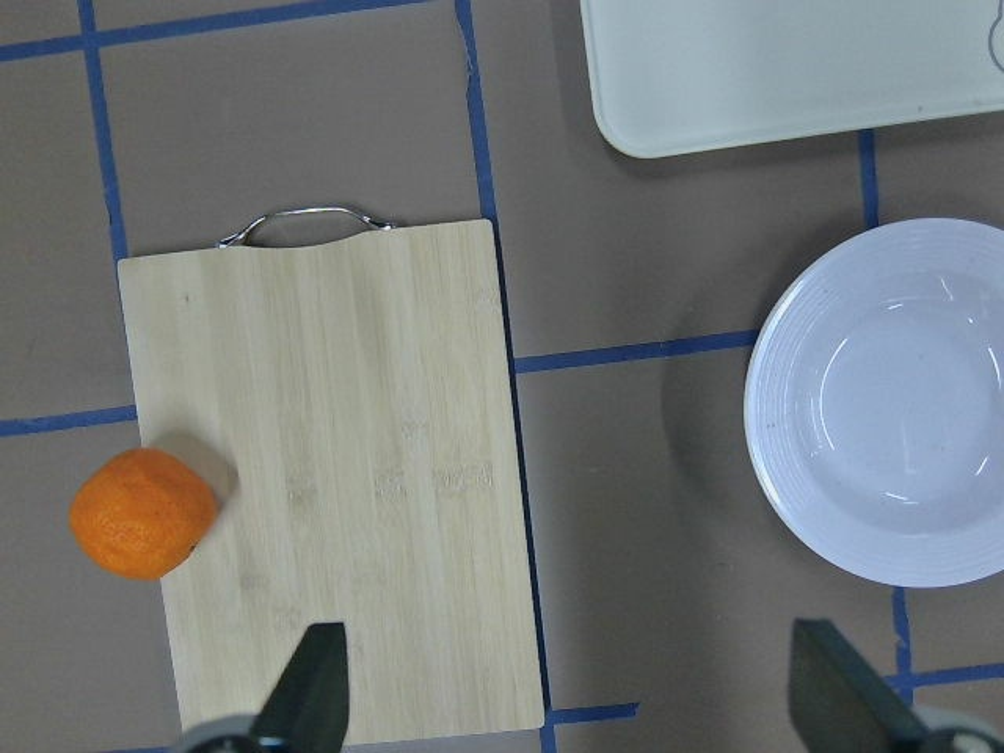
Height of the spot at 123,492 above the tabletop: 0.071 meters
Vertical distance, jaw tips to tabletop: 0.318 meters
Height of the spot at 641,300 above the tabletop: 0.000 meters
